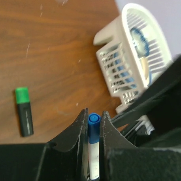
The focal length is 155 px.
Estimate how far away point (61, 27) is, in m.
0.465
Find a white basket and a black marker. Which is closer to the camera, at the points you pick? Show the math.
White basket: at (133, 15), depth: about 55.6 cm
Black marker: at (25, 119), depth: about 32.5 cm
Comparison: 32.5 < 55.6
Closer to the camera: black marker
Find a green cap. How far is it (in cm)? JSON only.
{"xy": [21, 95], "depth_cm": 32.8}
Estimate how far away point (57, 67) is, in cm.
42.6
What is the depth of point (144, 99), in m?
0.163
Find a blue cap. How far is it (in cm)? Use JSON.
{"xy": [93, 123], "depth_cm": 12.5}
